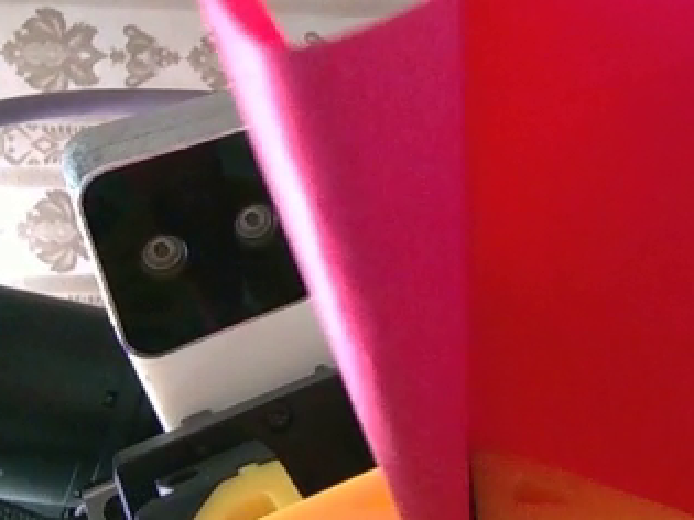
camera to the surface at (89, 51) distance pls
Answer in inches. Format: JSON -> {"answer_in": 25.7}
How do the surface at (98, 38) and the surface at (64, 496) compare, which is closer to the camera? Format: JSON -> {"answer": "surface at (64, 496)"}
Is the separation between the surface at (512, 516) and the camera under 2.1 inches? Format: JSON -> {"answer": false}
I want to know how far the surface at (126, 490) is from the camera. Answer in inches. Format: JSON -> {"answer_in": 6.9}
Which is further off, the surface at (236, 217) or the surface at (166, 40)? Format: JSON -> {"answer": "surface at (166, 40)"}
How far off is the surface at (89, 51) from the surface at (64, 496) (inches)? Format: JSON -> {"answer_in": 18.6}
